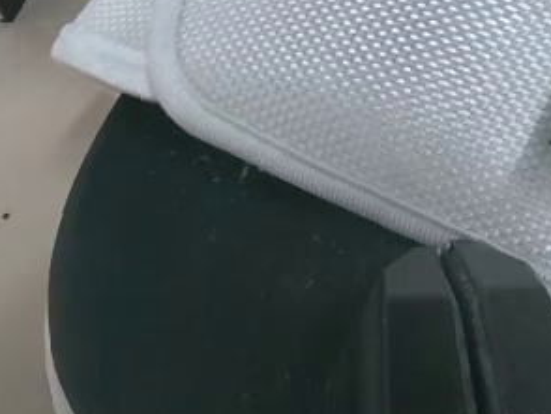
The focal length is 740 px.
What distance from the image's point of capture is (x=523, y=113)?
0.090m

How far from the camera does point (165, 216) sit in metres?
0.113

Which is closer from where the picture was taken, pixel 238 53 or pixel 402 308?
pixel 402 308

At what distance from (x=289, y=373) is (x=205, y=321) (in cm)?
1.5

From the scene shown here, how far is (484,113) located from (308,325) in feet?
0.116

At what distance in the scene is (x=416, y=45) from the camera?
0.306ft

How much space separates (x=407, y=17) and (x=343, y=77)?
0.011m

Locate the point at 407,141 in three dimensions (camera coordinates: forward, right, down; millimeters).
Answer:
(95, 17, -9)

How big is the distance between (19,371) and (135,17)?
6.5 cm

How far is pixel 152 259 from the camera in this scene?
0.362ft

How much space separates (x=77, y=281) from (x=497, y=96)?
66 millimetres

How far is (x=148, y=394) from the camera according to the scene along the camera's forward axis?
3.99 inches

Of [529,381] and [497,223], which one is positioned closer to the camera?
[529,381]

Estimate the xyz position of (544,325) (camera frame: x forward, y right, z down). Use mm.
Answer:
(67, 26, 11)

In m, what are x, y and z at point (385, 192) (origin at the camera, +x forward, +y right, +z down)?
(0.096, 0.015, -0.002)

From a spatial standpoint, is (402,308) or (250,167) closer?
(402,308)

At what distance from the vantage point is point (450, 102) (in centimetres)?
9.2

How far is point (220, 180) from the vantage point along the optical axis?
0.366ft

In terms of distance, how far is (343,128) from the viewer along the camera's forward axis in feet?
0.321

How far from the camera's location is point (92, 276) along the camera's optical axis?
113 mm
